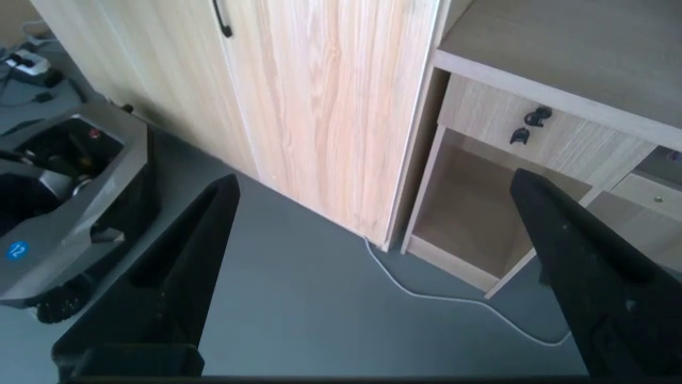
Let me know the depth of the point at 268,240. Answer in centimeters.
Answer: 103.6 cm
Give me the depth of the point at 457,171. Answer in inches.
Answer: 41.8 in
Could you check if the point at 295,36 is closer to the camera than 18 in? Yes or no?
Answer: No
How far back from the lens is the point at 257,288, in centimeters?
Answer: 95.4 cm
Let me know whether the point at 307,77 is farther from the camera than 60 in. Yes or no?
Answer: No
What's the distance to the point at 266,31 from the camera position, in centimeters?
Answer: 60.8 cm
